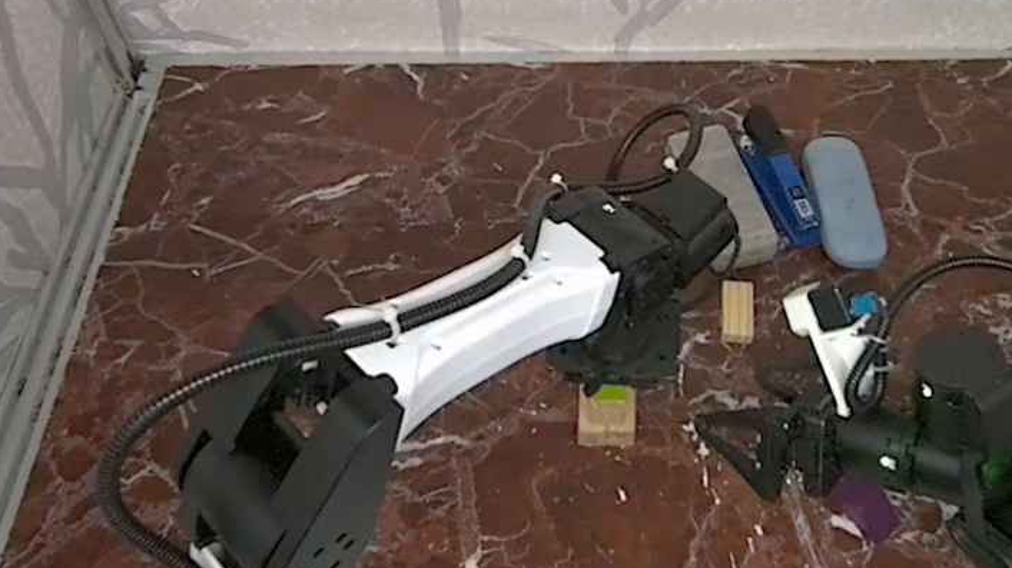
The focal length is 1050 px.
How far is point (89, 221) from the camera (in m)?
1.137
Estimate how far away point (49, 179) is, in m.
1.140
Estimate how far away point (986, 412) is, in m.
0.644
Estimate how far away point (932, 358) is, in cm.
68.3
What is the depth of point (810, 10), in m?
1.245
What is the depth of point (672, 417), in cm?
95.5
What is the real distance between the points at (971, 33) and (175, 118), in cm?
93.9
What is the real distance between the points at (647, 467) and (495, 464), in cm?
13.4
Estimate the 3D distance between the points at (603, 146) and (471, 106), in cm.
16.2
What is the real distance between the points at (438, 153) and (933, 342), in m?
0.616
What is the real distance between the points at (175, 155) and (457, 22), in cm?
35.0
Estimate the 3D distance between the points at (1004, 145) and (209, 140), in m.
0.884
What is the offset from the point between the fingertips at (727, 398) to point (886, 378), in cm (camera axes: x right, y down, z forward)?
10.2, -3.2, -7.8
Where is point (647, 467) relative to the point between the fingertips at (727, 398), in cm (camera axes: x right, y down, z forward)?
-5.7, 8.3, 9.9
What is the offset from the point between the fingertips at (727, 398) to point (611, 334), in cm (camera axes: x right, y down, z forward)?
-9.4, -6.8, -10.1
